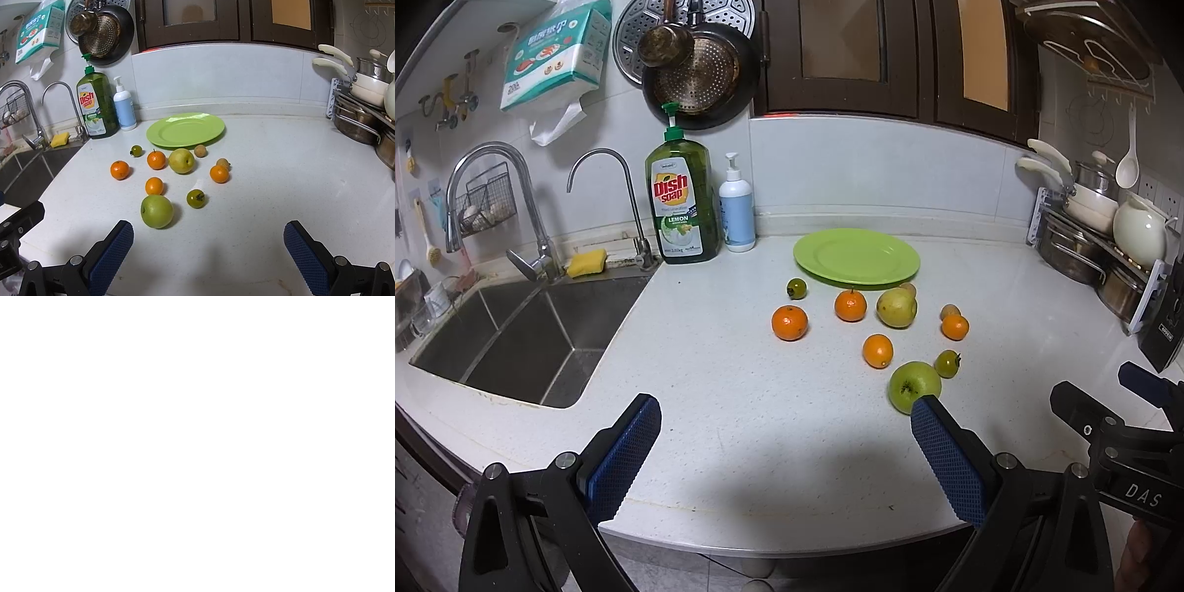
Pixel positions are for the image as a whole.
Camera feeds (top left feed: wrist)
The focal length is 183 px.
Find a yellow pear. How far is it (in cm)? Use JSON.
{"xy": [181, 161], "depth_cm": 34.2}
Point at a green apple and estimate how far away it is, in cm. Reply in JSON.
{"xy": [157, 210], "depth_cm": 23.8}
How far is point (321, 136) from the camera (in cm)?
48.3
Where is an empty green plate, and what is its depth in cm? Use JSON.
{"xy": [185, 133], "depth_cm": 50.7}
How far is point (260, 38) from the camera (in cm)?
51.8
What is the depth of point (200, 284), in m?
0.189
